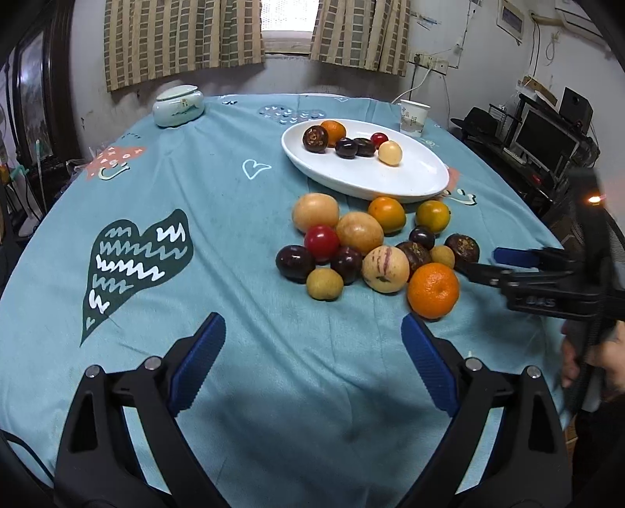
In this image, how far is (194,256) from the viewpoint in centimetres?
20.4

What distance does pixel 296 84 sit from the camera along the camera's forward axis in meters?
1.000

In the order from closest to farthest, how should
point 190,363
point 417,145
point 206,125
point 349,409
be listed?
point 190,363
point 349,409
point 417,145
point 206,125

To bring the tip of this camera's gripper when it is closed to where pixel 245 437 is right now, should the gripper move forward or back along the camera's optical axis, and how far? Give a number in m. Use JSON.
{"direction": "back", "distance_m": 0.021}

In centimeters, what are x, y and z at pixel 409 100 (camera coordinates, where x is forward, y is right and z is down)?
(105.5, 52.7, -80.5)

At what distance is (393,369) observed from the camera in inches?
5.93

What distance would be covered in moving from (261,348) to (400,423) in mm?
111

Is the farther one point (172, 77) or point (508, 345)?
point (172, 77)

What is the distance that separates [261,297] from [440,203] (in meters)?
0.210

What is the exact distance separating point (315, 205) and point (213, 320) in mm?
144

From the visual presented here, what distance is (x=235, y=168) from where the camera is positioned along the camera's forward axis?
313 mm

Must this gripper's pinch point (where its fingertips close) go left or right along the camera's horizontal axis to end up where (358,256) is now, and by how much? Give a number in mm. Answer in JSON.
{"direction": "right", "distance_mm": 38}

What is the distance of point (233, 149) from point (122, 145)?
29.3 centimetres

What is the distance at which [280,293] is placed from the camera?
0.619ft

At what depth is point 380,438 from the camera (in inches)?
4.50

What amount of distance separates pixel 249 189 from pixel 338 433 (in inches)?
10.50

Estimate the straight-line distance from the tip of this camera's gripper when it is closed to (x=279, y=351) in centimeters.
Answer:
4.9

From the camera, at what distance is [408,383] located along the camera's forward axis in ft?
0.467

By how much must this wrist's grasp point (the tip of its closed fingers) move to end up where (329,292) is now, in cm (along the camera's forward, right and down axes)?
(5.0, 1.3, -0.1)

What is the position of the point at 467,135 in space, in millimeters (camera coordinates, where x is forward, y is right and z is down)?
(1041, 874, -632)

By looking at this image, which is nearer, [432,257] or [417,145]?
[432,257]

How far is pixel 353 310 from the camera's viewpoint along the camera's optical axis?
183 mm

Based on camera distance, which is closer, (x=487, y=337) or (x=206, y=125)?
(x=487, y=337)

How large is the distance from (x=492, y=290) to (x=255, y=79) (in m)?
1.243

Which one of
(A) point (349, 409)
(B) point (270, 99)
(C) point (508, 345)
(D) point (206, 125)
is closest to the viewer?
(A) point (349, 409)

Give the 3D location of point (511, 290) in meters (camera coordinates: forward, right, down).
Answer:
(0.127, 0.143, 0.030)

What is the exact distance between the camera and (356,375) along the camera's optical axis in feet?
0.481
